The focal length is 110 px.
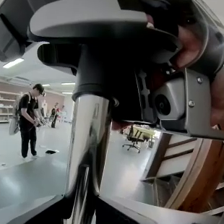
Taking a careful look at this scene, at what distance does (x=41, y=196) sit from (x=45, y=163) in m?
0.83

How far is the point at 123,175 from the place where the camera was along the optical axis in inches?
75.57

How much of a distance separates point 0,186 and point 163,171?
2.53 metres

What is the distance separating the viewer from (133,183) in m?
1.75

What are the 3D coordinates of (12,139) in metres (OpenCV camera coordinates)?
(-3.353, 0.756, 2.655)

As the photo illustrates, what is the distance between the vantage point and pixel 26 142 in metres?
1.76

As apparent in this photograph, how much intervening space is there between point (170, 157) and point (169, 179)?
1.307 feet

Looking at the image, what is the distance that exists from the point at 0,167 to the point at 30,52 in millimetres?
3372

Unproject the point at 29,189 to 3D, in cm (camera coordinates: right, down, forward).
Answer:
(-92.7, 88.7, 81.0)

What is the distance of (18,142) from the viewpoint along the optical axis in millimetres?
2496

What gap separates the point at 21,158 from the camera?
170.7 centimetres

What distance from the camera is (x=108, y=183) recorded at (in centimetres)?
153.0

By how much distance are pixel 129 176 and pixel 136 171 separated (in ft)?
1.16

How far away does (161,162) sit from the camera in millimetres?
1857

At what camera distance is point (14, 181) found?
813 mm

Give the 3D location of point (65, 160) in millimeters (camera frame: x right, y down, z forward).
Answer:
(-900, 940, 1874)

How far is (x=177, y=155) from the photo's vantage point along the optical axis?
1744 mm

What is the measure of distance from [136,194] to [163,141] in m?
0.98
